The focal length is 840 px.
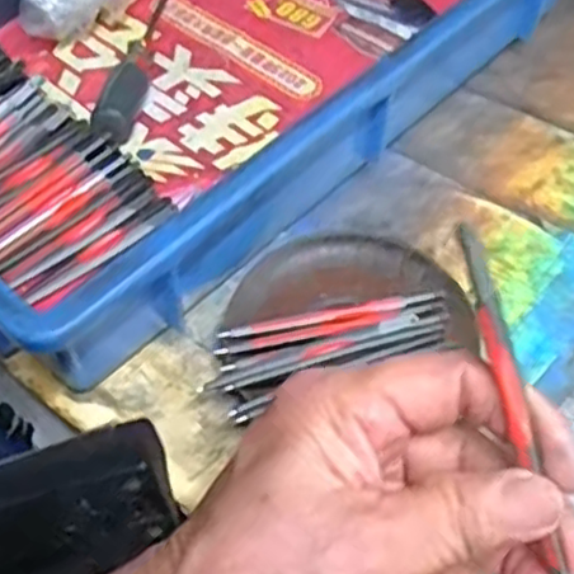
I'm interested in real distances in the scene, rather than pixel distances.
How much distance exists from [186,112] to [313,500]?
334 mm

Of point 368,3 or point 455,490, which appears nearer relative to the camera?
point 455,490

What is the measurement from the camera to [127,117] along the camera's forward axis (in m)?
0.474

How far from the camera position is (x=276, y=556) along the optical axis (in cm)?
19.5

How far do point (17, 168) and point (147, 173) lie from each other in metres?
0.069

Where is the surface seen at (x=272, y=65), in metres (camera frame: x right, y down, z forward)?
(-0.009, -0.137, 0.519)

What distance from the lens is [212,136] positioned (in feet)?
1.570

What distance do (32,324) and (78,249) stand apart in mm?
121

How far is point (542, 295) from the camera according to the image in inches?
16.16

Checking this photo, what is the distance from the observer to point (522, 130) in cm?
48.6

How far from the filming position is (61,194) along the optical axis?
0.438m

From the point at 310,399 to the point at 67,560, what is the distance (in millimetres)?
75

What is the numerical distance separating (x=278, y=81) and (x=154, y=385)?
21.7 centimetres

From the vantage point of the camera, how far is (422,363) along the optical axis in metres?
0.227

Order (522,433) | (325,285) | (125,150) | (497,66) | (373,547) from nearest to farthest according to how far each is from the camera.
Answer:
(373,547)
(522,433)
(325,285)
(125,150)
(497,66)

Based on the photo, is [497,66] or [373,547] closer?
[373,547]

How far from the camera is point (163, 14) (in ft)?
1.793

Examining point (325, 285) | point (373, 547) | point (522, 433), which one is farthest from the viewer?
point (325, 285)

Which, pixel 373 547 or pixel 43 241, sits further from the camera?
pixel 43 241

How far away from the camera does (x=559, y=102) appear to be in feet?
1.645

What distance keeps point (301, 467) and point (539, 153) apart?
0.321 metres

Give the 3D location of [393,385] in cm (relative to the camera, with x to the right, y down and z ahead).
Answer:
(2.8, 2.6, 22.3)

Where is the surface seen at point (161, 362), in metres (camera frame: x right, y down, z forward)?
(-0.059, 0.036, 0.394)
